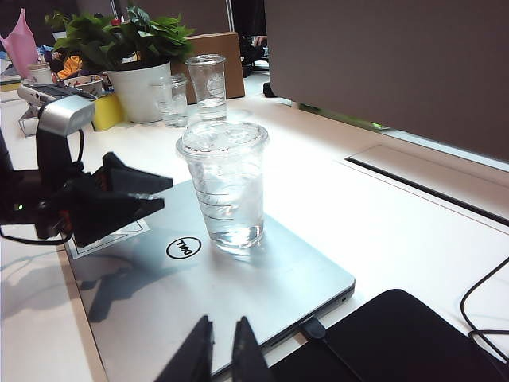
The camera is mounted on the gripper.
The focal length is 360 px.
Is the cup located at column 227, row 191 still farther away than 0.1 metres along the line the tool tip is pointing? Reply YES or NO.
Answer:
YES
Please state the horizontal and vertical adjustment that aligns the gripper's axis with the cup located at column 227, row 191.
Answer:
0.028 metres to the left / 0.110 metres down
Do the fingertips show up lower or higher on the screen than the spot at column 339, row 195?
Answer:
lower
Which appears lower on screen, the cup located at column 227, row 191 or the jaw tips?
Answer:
the jaw tips
